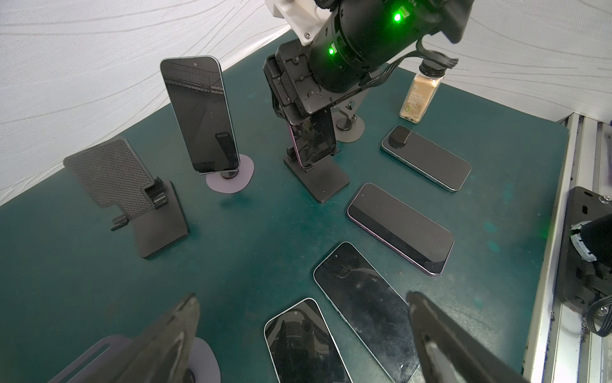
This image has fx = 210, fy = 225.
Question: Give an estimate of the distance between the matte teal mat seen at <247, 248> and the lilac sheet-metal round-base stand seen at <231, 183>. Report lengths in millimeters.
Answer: Approximately 115 mm.

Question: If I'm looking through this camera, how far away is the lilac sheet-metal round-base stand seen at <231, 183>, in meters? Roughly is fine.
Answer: It's 0.38 m away.

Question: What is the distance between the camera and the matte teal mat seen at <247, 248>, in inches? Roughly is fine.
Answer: Somewhere near 12 in.

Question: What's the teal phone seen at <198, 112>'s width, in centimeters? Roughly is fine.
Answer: Best guess: 7 cm.

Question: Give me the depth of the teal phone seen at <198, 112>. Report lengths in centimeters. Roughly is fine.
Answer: 29 cm, roughly.

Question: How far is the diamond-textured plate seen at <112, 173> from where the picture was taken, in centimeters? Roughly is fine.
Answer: Roughly 27 cm.

